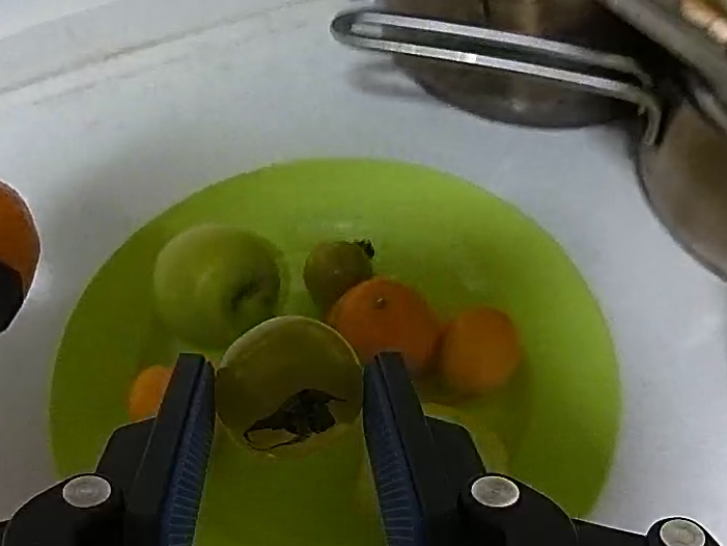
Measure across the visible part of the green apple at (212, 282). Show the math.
Real size ~ 5.1 cm
Opposite edges: (160, 317), (271, 245)
Size in the image = sqrt((271 - 160)**2 + (317 - 245)**2) = 132 px
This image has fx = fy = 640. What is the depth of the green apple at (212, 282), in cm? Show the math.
Distance = focal length * real size / size in the image = 640 * 5.1 / 132 = 24.7 cm
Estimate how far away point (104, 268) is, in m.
0.274
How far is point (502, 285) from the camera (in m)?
0.261
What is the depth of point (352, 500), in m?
0.208
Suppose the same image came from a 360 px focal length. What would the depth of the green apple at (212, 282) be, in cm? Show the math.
Distance = focal length * real size / size in the image = 360 * 5.1 / 132 = 13.9 cm
